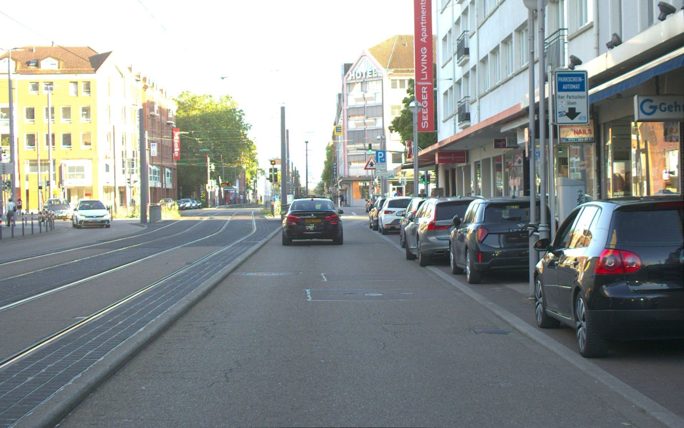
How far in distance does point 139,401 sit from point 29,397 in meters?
0.80

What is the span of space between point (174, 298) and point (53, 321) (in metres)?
3.23

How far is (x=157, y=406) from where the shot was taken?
9014mm

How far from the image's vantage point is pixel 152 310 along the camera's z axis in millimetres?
15581

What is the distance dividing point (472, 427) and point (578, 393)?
1760 millimetres

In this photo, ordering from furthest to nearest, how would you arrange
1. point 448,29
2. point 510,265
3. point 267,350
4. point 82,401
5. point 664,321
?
point 448,29, point 510,265, point 267,350, point 664,321, point 82,401

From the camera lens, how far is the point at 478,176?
55.4 metres

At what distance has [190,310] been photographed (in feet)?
51.2

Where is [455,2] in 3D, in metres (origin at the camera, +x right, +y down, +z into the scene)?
(6.11, -10.84, 64.36)

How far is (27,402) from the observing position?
28.5ft

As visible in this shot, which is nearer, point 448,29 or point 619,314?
point 619,314

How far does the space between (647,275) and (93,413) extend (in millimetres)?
4906

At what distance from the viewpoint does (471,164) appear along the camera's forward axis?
57.1 metres

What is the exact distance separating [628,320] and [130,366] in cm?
440

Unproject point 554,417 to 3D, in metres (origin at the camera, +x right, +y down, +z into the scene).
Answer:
(1.50, 1.44, 8.52)

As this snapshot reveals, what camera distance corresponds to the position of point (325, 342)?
12.9 metres

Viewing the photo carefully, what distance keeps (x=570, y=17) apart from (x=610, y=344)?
23.8 meters

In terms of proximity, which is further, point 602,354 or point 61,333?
point 61,333

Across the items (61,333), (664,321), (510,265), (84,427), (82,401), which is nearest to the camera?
(84,427)

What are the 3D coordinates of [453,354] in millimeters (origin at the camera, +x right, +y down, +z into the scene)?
(1100, 1391, 11827)

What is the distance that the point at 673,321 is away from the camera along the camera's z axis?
10.5 m

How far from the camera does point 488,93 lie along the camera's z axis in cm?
4948

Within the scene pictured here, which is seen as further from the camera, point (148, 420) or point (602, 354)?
point (602, 354)
